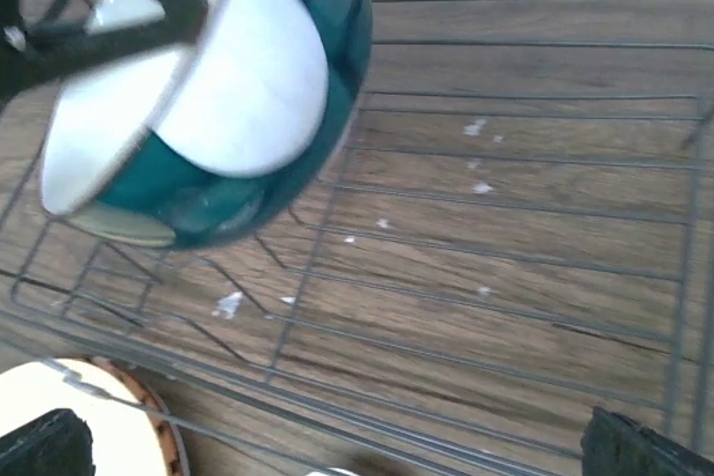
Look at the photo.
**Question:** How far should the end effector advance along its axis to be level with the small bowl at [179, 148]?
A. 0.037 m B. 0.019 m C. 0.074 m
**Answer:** A

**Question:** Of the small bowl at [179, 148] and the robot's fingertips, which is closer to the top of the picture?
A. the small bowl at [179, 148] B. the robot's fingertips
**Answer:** A

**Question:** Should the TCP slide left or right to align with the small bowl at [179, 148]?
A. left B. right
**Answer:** A

